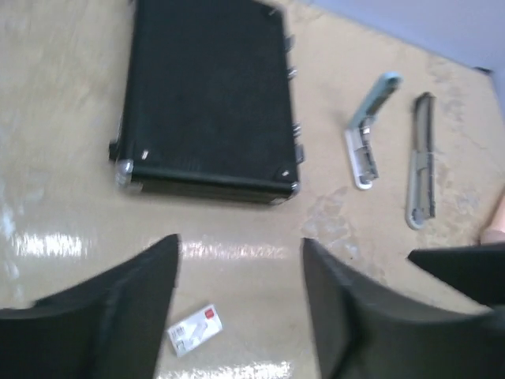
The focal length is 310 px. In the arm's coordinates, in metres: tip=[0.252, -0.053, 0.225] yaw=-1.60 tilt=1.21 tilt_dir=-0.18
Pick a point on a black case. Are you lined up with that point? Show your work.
Black case: pixel (207, 128)
Where the gripper would land if lowered straight down: (172, 275)
Offset right in the picture ≈ 0.015 m
Offset up in the picture ≈ 0.155 m
Picture right, in the arm's axes = (cos(yaw), sin(yaw)) = (cos(-1.60), sin(-1.60)) = (-0.029, -1.000)
Picture up, in the arm's axes = (-sin(yaw), cos(yaw)) = (1.000, -0.029)
Move = offset right * picture right + offset up * picture up = 0.015 * (-0.029, -1.000) + 0.155 * (1.000, -0.029) = (0.155, -0.019) m
New position = tip + move = (0.252, -0.053) + (0.155, -0.019) = (0.407, -0.072) m
Length of the move = sqrt(0.155^2 + (-0.019)^2) = 0.156 m
Lined up (within 0.02 m)? 0.156 >= 0.02, so no
